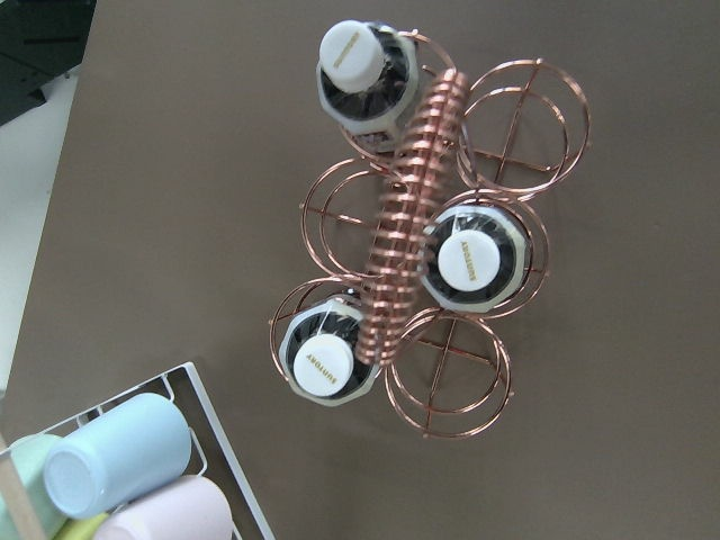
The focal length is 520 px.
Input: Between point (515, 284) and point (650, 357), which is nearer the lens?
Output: point (515, 284)
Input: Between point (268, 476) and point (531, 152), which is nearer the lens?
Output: point (531, 152)
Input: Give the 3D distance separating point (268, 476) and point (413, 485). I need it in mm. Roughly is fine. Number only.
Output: 140
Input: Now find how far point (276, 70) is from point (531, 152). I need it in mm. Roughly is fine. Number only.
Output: 233
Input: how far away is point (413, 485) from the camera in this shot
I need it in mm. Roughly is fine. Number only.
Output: 479
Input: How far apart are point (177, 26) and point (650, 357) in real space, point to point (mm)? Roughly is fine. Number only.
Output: 505
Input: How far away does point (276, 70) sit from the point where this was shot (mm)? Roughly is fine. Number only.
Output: 466
